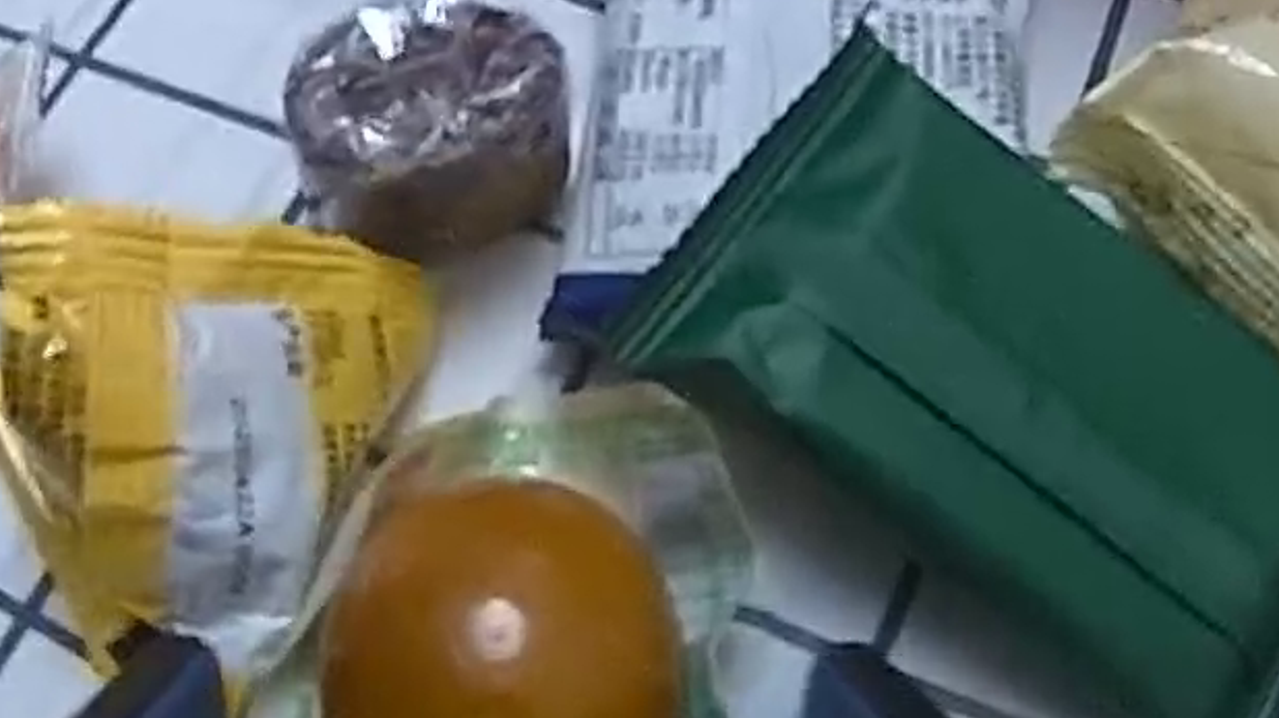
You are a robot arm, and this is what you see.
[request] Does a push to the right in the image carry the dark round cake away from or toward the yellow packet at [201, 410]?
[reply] Away from
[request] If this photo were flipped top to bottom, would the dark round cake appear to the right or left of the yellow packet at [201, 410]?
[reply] Right
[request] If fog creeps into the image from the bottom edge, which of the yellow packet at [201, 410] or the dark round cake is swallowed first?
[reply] The yellow packet
